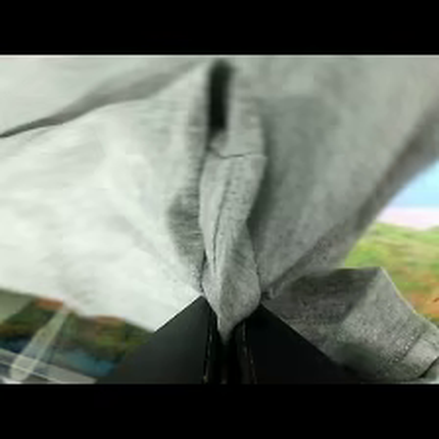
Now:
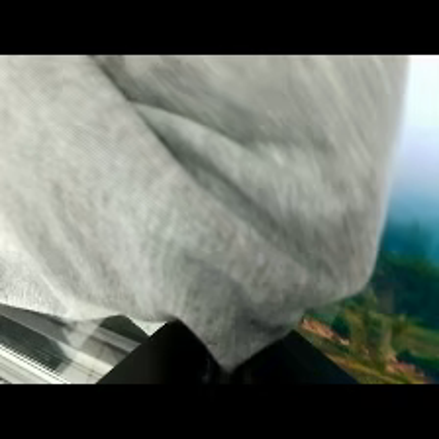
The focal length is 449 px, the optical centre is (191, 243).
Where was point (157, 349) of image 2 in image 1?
on the gripper
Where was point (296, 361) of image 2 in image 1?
on the gripper
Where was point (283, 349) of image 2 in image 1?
on the gripper
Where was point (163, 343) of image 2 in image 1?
on the gripper
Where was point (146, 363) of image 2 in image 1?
on the gripper
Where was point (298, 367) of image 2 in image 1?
on the gripper
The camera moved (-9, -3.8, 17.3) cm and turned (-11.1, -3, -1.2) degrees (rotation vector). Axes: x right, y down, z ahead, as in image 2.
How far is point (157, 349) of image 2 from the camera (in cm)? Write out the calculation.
Match in image 1: it moves with the camera, so can't triangulate
Depth ≈ 11.9 cm
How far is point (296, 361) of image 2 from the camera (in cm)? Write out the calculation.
Match in image 1: it moves with the camera, so can't triangulate
Depth ≈ 11.3 cm
